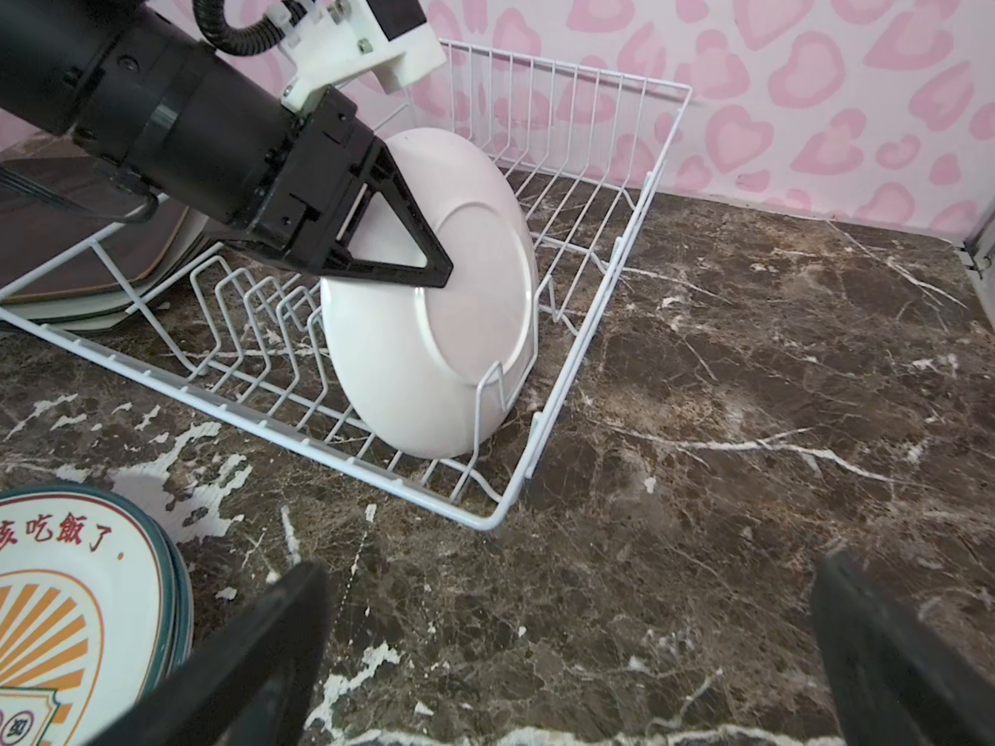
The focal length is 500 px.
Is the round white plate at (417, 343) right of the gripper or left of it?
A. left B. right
A.

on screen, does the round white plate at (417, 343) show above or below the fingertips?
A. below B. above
B.

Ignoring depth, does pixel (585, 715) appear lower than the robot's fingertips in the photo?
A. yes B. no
A.

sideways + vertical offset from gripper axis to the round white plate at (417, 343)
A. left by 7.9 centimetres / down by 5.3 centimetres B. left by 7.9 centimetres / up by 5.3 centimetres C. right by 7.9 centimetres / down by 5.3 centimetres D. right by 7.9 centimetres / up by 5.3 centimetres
A.

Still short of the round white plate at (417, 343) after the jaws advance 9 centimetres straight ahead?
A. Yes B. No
A.

